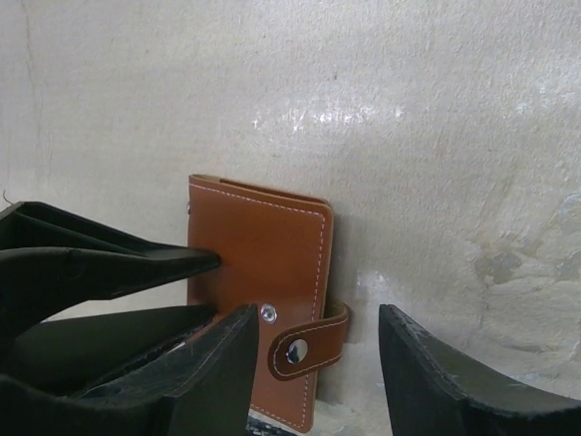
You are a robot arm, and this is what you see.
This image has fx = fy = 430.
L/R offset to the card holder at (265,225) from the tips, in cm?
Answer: 2.2 left
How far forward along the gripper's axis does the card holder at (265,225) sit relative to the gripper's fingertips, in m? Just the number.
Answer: 0.048
